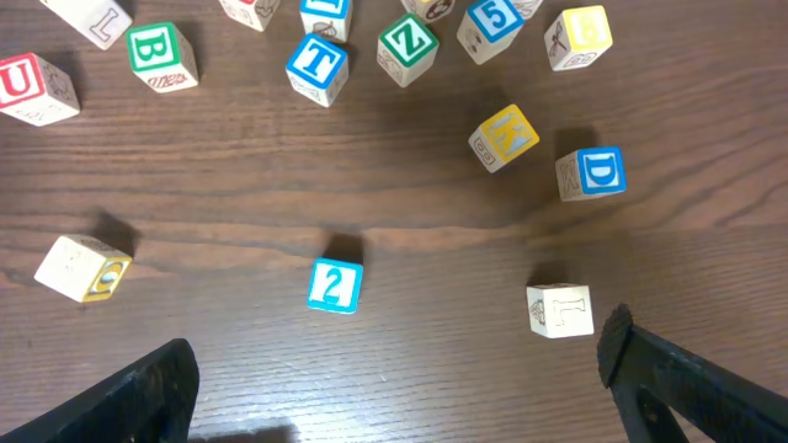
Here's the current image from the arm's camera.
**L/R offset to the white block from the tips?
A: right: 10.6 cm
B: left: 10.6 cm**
A

